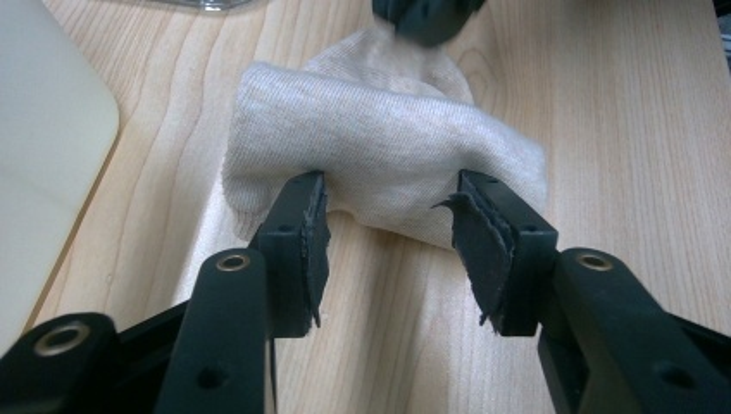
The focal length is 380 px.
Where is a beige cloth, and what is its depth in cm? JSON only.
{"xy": [388, 150], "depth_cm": 8.5}
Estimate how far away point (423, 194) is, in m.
0.094
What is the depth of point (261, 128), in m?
0.081
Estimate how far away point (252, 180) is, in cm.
9.0
